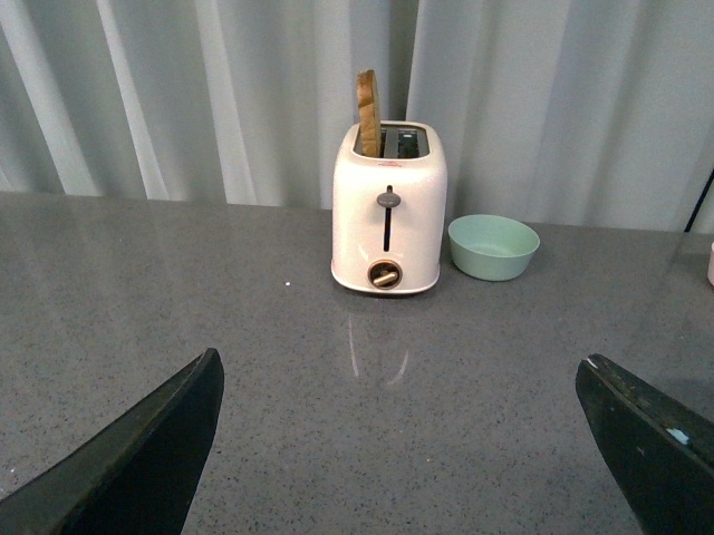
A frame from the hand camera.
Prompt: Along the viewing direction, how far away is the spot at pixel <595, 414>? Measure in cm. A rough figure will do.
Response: 9 cm

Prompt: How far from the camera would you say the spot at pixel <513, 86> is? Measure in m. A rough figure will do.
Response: 0.63 m

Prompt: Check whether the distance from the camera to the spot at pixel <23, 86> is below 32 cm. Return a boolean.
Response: false

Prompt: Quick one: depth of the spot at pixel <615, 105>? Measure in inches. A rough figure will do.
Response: 25 in

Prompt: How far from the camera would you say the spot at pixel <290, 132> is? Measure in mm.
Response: 731 mm

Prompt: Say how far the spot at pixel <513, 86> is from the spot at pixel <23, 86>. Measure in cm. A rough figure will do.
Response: 77 cm

